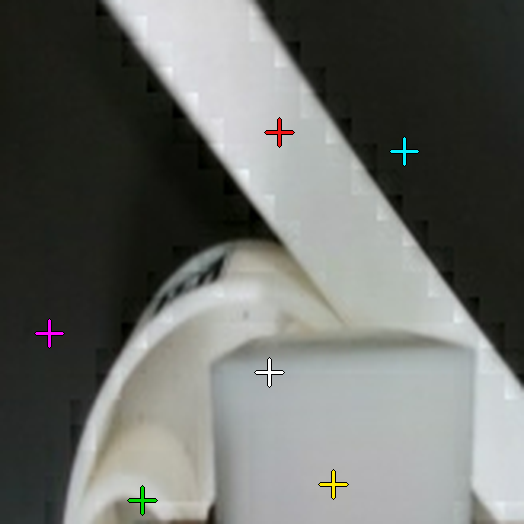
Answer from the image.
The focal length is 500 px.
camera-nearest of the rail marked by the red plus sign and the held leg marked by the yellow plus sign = held leg
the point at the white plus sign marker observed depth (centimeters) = 7.3
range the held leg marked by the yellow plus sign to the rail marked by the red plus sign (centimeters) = 6.1
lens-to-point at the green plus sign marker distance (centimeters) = 14.1
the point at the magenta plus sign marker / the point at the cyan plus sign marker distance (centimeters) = 11.3
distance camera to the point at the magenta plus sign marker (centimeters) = 16.2
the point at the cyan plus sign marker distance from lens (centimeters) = 15.0
